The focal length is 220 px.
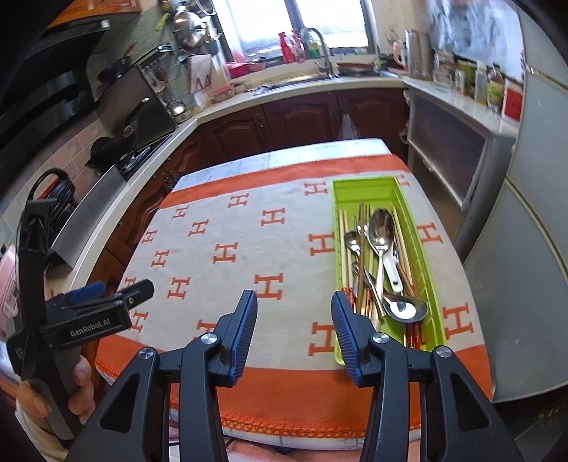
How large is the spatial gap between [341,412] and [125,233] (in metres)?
0.693

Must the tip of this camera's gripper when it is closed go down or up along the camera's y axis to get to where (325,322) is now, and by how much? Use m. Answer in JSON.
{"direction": "down", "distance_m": 0.063}

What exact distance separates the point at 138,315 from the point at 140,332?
41 millimetres

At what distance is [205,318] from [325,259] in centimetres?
20.4

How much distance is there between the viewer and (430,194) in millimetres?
884

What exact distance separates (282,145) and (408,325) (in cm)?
105.9

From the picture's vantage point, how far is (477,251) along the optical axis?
1.828ft

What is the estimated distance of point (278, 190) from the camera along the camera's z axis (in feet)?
1.523

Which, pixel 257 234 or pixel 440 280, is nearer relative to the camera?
pixel 440 280

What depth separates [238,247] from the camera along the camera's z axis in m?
0.381

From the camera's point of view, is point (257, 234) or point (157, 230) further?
point (157, 230)

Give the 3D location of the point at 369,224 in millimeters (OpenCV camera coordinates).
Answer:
(113, -31, 314)

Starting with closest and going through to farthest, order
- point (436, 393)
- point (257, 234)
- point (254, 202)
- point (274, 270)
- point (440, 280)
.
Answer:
point (436, 393)
point (440, 280)
point (274, 270)
point (257, 234)
point (254, 202)

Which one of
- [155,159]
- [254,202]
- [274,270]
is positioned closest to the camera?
[274,270]

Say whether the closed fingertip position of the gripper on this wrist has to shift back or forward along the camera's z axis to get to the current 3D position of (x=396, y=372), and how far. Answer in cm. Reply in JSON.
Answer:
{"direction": "back", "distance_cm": 7.1}

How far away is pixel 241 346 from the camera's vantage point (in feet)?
0.262

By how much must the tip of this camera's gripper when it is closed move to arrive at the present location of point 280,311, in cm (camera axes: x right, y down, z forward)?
(-1.9, 5.4, 15.6)

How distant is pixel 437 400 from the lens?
0.153 ft

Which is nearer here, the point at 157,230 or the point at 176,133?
the point at 157,230

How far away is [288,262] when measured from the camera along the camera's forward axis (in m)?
0.336

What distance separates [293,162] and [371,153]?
0.207 m

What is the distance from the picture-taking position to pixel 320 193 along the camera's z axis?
42.7cm

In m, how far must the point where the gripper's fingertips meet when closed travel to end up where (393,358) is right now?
0.073

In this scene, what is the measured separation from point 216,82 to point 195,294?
4.706 ft

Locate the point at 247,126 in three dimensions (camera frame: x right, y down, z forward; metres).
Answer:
(-0.235, -0.599, 0.978)

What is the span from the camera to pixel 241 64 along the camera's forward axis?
43.48 inches

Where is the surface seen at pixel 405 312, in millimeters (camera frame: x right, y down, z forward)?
(127, 78, 217)
